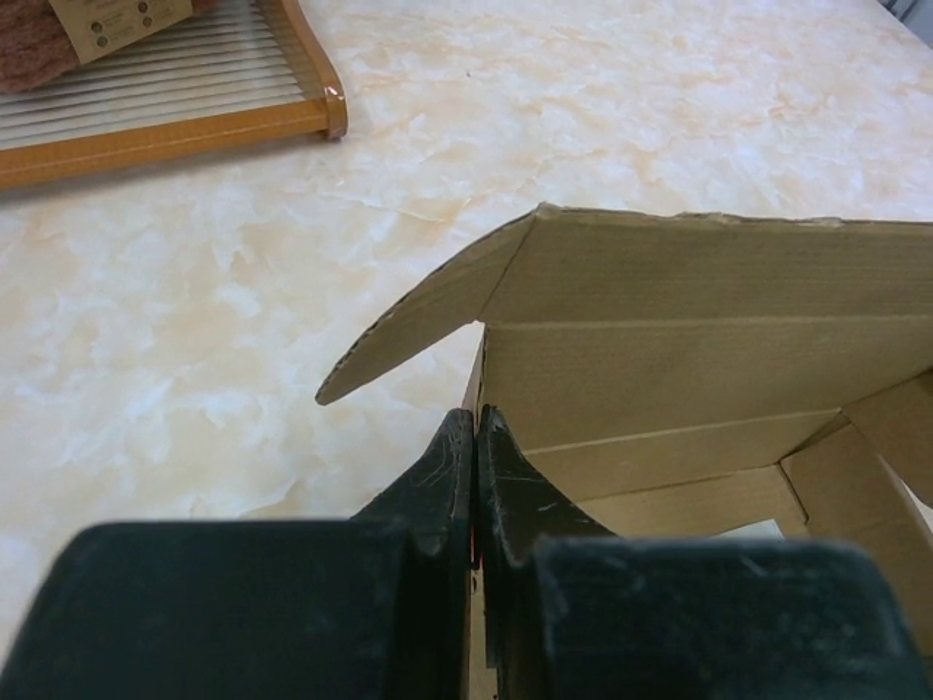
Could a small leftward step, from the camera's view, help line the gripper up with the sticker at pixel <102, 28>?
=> Yes
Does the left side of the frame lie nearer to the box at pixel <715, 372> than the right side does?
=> No
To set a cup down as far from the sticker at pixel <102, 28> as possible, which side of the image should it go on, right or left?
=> Right
